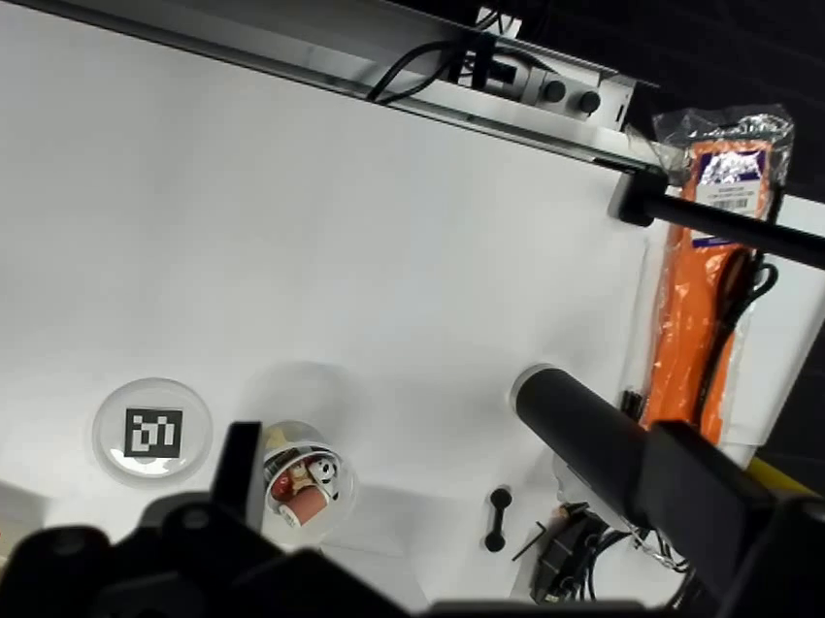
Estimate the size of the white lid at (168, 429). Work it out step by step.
Physical span ~ 11.7 cm
Edge pixels: (93, 439), (211, 424)
Span in pixels = sqrt((211 - 93)**2 + (439 - 424)**2) = 119 px
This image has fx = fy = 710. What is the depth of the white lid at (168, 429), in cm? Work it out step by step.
Depth = focal length * physical span / span in pixels = 710 * 11.7 / 119 = 69.8 cm
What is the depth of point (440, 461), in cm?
81.3
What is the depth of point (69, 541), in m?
0.106
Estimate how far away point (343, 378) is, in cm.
74.7
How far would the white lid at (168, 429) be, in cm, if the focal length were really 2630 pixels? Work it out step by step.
Depth = focal length * physical span / span in pixels = 2630 * 11.7 / 119 = 258.6 cm
